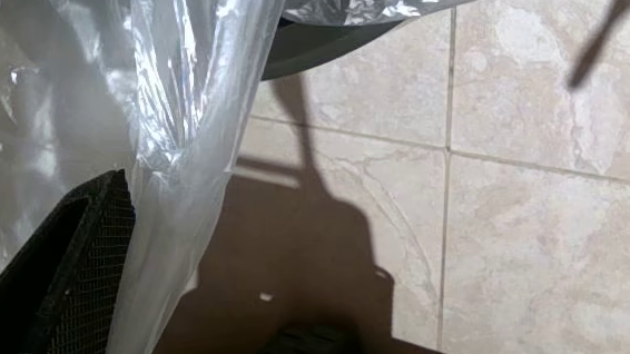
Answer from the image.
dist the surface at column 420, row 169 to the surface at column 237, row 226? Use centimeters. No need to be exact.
Approximately 19 cm
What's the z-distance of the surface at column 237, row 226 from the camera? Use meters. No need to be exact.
Approximately 0.64 m
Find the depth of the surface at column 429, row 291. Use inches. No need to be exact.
Approximately 22 in
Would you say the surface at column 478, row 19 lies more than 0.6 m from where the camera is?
No
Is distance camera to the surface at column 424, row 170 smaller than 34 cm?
No
